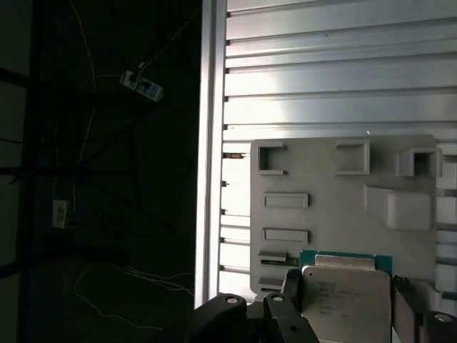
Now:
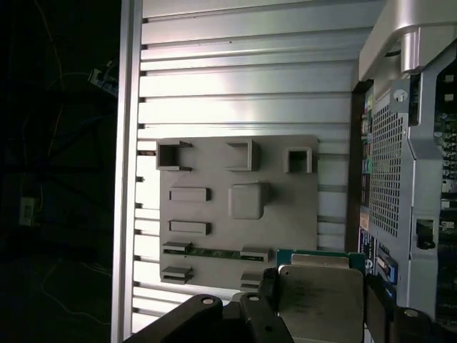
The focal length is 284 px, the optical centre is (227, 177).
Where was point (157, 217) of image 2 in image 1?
[246, 224]
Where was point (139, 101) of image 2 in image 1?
[224, 101]
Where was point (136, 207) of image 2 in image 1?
[221, 214]
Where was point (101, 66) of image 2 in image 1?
[133, 67]
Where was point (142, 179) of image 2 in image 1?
[226, 184]
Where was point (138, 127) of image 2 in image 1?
[223, 128]
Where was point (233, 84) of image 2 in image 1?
[328, 81]
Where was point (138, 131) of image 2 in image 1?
[223, 133]
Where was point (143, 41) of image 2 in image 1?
[227, 37]
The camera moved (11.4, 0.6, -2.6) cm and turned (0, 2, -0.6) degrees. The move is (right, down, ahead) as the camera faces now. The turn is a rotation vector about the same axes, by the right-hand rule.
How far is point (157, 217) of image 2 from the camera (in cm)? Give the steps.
In image 1: (246, 224)
Lens distortion: small
Corrected for the turn = (246, 224) rotated by (0, -2, 0.6) degrees = (236, 224)
Disparity in x = 236 - 157 = 79 px
Pixels from centre = 236 - 227 = 9 px
Depth = (focal length × move right - pixels from centre × move ahead) / disparity = (284 × 11.4 - 9 × (-2.6)) / 79 = (3237.6 - (-23.4)) / 79 = 3261 / 79 = 41.3 cm
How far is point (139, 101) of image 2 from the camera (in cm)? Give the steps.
In image 1: (224, 101)
Lens distortion: small
Corrected for the turn = (224, 101) rotated by (0, -2, 0.6) degrees = (215, 101)
Disparity in x = 215 - 139 = 76 px
Pixels from centre = 215 - 227 = -12 px
Depth = (focal length × move right - pixels from centre × move ahead) / disparity = (284 × 11.4 - (-12) × (-2.6)) / 76 = (3237.6 - 31.2) / 76 = 3206.4 / 76 = 42.2 cm
